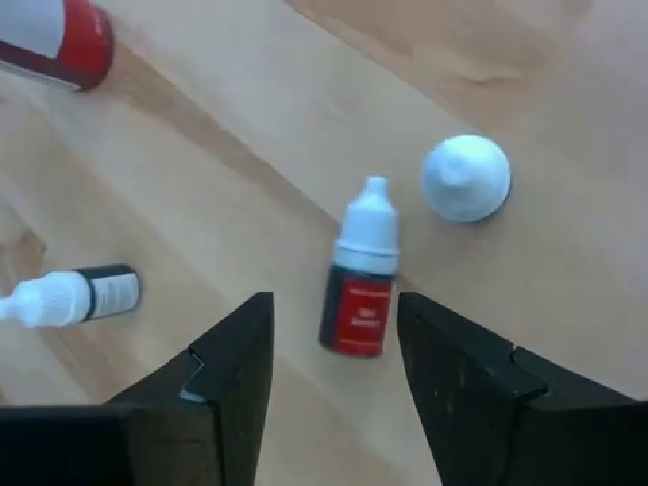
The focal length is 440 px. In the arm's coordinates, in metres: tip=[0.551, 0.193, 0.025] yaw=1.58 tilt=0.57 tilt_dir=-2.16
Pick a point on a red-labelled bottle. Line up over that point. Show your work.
Red-labelled bottle: at (359, 286)
Where the gripper would land: (354, 312)
Error right in the picture ≈ 0.001 m
Error up in the picture ≈ 0.007 m
Picture right, in the arm's axes = (cos(yaw), sin(yaw)) = (cos(1.58), sin(1.58)) = (-0.009, 1.000)
Picture up, in the arm's axes = (-sin(yaw), cos(yaw)) = (-1.000, -0.009)
Move = error right × picture right + error up × picture up = 0.001 × (-0.009, 1.000) + 0.007 × (-1.000, -0.009) = (-0.007, 0.001) m
Goal = tip + move = (0.551, 0.193) + (-0.007, 0.001) = (0.544, 0.194) m
Distance to move = √((-0.007)² + 0.001²) = 0.007 m
Lined up before the move (within 0.02 m)? 0.007 < 0.02, so yes
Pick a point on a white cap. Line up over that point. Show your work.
White cap: at (465, 177)
Where the gripper would land: (354, 312)
Error right in the picture ≈ 0.027 m
Error up in the picture ≈ 0.034 m
Picture right, in the arm's axes = (cos(yaw), sin(yaw)) = (cos(1.58), sin(1.58)) = (-0.009, 1.000)
Picture up, in the arm's axes = (-sin(yaw), cos(yaw)) = (-1.000, -0.009)
Move = error right × picture right + error up × picture up = 0.027 × (-0.009, 1.000) + 0.034 × (-1.000, -0.009) = (-0.034, 0.027) m
Goal = tip + move = (0.551, 0.193) + (-0.034, 0.027) = (0.517, 0.220) m
Distance to move = √((-0.034)² + 0.027²) = 0.043 m
Lined up before the move (within 0.02 m)? 0.043 ≥ 0.02, so no
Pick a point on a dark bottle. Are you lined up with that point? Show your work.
Dark bottle: at (70, 296)
Where the gripper would land: (354, 312)
Error right in the picture ≈ -0.092 m
Error up in the picture ≈ -0.001 m
Picture right, in the arm's axes = (cos(yaw), sin(yaw)) = (cos(1.58), sin(1.58)) = (-0.009, 1.000)
Picture up, in the arm's axes = (-sin(yaw), cos(yaw)) = (-1.000, -0.009)
Move = error right × picture right + error up × picture up = -0.092 × (-0.009, 1.000) + (-0.001) × (-1.000, -0.009) = (0.002, -0.092) m
Goal = tip + move = (0.551, 0.193) + (0.002, -0.092) = (0.553, 0.101) m
Distance to move = √(0.002² + (-0.092)²) = 0.092 m
Lined up (within 0.02 m)? 0.092 ≥ 0.02, so no
